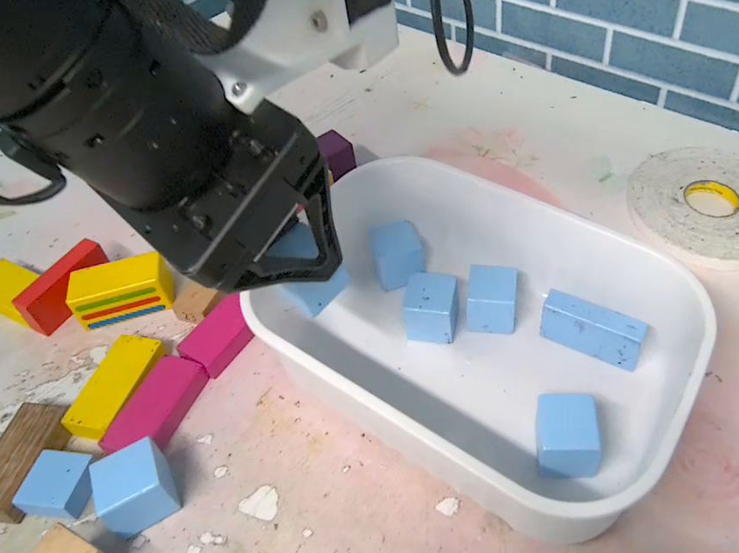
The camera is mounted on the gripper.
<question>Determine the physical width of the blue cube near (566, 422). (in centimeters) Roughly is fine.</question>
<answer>~3 cm.</answer>
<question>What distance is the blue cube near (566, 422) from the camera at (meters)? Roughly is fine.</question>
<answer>~0.31 m.</answer>
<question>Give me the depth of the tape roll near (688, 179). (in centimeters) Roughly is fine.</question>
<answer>~48 cm.</answer>
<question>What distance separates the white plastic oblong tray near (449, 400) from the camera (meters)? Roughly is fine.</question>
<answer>~0.36 m.</answer>
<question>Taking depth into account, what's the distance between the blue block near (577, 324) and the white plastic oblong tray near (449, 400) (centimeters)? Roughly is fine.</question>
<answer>~9 cm.</answer>
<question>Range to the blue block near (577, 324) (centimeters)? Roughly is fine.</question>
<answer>~36 cm.</answer>
